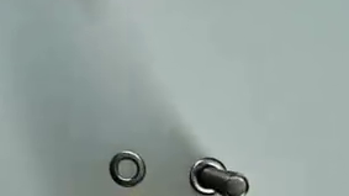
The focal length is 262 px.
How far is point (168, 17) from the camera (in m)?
0.160
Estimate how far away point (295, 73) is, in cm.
15.3
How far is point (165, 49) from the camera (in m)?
0.155
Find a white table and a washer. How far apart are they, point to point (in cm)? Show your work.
White table: at (284, 4), depth ≈ 16.5 cm
Washer: at (127, 169), depth ≈ 13.9 cm
Difference in the image plane ≈ 15.1 cm
Depth difference = 16.5 - 13.9 = 2.6 cm
Total distance = sqrt(difference in the image plane^2 + depth difference^2) = sqrt(15.1^2 + 2.6^2) = 15.3 cm
